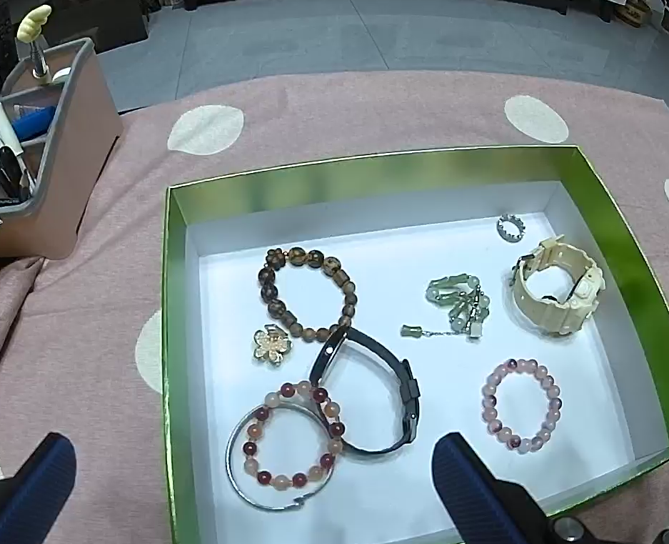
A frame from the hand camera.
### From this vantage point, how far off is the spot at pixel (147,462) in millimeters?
218 mm.

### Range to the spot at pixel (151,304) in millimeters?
273 mm.

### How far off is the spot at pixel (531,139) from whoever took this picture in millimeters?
379 mm.

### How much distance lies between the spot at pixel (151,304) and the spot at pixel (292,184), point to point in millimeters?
123 mm.

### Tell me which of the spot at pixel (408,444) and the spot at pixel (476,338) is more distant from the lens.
The spot at pixel (476,338).

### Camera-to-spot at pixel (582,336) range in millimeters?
269 mm.

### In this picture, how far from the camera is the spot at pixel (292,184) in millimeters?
252 mm.

